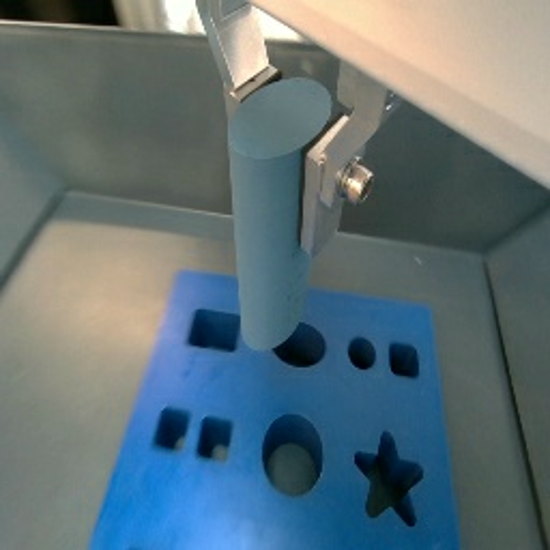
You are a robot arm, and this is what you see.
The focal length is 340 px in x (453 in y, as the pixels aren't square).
[request] Need the farther of the surface at (x=291, y=424) and the surface at (x=35, y=149) from the camera.
[reply] The surface at (x=35, y=149)
[request] What's the straight distance from the surface at (x=256, y=441) over to the surface at (x=291, y=424)? No need to be exact. Spell it out.
[reply] Thirty-three millimetres
[request] please estimate depth for the surface at (x=114, y=44)
No need to be exact. Spell it out.
[reply] Three hundred twenty-five millimetres
[request] the surface at (x=475, y=379) or the surface at (x=196, y=396) nearer to camera
[reply] The surface at (x=196, y=396)
